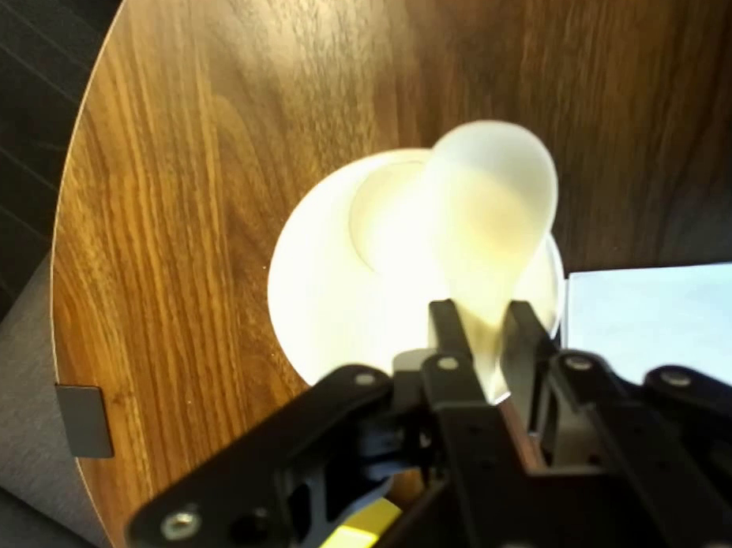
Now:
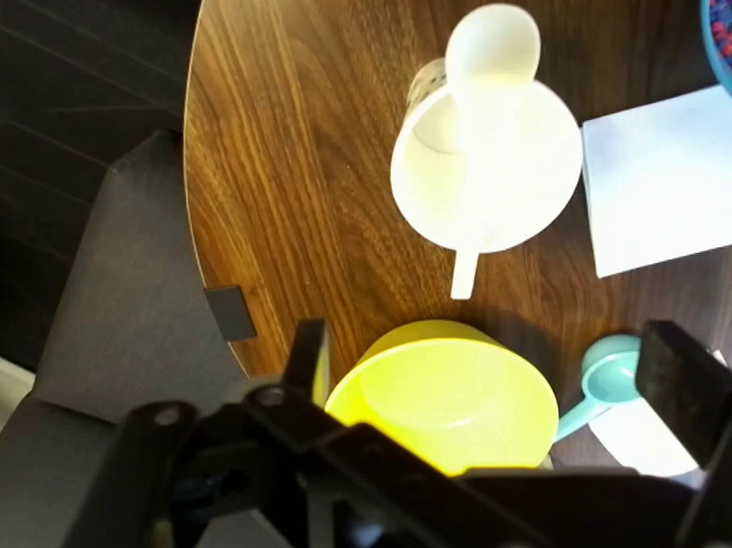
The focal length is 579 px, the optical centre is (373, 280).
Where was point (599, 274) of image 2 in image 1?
hidden
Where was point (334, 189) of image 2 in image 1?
[242, 292]
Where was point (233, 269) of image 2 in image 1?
[96, 365]
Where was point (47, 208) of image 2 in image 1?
[13, 242]
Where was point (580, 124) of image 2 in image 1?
[567, 274]
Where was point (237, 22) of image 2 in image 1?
[150, 61]
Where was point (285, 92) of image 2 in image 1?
[198, 159]
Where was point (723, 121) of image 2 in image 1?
out of view
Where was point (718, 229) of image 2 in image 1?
hidden
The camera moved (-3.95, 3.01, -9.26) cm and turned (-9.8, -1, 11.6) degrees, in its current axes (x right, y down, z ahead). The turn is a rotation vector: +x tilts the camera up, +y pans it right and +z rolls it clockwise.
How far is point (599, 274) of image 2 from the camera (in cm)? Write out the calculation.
In image 1: hidden, so can't triangulate
Estimated depth ≈ 43.4 cm
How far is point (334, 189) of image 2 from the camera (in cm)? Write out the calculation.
In image 1: (242, 292)
Lens distortion: small
With the camera's turn undone = (242, 292) rotated by (9.8, 1, -11.6) degrees = (247, 218)
Shift in x = 247 - 334 = -87 px
Pixels from centre = 247 - 373 = -126 px
Depth = (focal length * move right - pixels from centre * move ahead) / shift = (579 * (-3.95) - (-126) * (-9.26)) / (-87) = (-2287.05 - 1166.76) / (-87) = -3453.81 / (-87) = 39.7 cm
